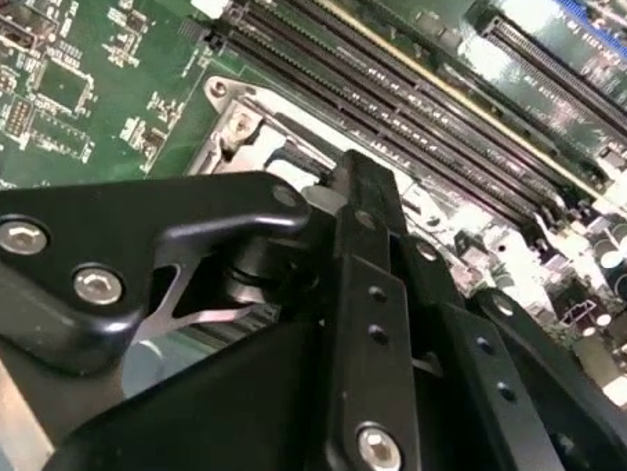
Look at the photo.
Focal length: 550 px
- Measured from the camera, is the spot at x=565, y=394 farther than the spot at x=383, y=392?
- Yes.
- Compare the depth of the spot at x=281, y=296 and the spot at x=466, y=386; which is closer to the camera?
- The spot at x=466, y=386.
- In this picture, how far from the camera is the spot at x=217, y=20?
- 16.1 cm.
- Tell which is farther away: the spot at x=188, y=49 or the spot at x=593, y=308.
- The spot at x=593, y=308.
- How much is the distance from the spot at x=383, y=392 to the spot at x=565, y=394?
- 4.4 cm.
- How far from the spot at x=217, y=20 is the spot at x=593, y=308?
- 18.3 cm.
